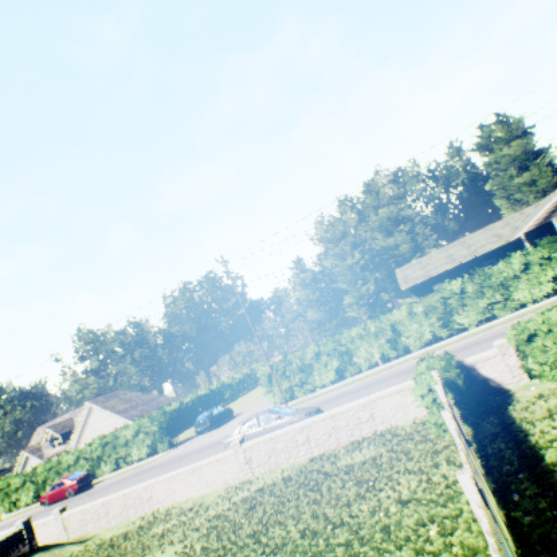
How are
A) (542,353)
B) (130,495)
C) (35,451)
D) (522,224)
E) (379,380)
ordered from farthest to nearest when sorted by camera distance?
(35,451) > (522,224) > (379,380) > (130,495) > (542,353)

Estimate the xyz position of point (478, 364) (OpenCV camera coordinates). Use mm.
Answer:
(6245, 2722, 13793)

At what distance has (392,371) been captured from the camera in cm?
2662

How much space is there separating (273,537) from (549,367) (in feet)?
30.5

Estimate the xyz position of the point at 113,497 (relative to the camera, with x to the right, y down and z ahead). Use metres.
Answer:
(-7.19, 9.50, 18.29)

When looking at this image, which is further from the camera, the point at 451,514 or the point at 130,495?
the point at 130,495

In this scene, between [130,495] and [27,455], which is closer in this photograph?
[130,495]

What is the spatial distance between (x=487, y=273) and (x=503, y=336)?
24.3ft

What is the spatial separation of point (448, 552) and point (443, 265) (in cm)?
4035

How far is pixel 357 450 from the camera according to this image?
13.5 metres

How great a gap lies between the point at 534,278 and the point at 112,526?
26823 mm

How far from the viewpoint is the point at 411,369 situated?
2419 cm

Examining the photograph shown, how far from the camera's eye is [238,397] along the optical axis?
2468 inches

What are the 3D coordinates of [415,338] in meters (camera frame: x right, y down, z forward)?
(9.24, 4.16, 29.69)

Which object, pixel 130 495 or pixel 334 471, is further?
pixel 130 495

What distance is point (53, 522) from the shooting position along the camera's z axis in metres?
19.4

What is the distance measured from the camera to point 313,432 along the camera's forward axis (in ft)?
50.8

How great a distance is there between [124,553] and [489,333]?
69.8 feet

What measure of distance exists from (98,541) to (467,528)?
614 inches

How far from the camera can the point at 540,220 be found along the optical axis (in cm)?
3576

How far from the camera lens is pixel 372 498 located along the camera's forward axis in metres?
7.77

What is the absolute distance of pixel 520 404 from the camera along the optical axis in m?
10.8

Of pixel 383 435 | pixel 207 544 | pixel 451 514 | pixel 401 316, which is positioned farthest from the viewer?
pixel 401 316
